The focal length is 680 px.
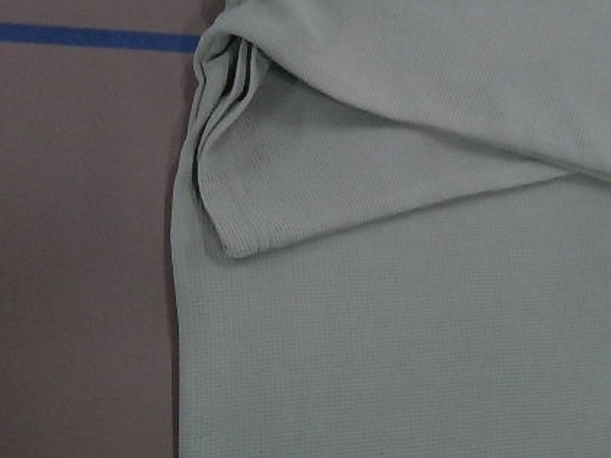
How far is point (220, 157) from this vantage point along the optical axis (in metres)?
0.34

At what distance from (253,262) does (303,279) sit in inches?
0.99

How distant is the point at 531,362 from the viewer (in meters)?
0.34

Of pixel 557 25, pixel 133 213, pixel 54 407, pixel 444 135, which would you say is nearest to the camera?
pixel 54 407

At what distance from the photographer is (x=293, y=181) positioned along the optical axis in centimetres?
33.7

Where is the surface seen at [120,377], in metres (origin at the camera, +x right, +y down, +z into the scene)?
(-0.082, 0.066, 0.312)

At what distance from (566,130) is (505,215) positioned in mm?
61

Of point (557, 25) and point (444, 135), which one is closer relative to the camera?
point (444, 135)

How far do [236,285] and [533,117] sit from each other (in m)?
0.18

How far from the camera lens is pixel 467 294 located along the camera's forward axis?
338 mm

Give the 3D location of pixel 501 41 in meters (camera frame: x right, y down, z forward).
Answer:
(0.108, -0.104, 0.365)

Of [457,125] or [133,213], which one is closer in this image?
[133,213]

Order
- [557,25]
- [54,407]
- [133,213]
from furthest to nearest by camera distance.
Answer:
[557,25], [133,213], [54,407]

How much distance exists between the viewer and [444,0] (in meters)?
0.37

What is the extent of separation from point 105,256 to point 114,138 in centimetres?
5.7

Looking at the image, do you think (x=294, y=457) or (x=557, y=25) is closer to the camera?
(x=294, y=457)

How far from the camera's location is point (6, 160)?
324 millimetres

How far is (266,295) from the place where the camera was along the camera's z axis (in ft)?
1.07

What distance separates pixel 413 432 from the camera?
12.66 inches

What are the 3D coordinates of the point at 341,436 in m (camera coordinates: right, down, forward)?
(0.017, 0.096, 0.317)

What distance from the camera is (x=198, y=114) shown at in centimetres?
33.6

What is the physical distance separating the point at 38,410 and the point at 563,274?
0.26 m

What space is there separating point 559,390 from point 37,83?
297 mm
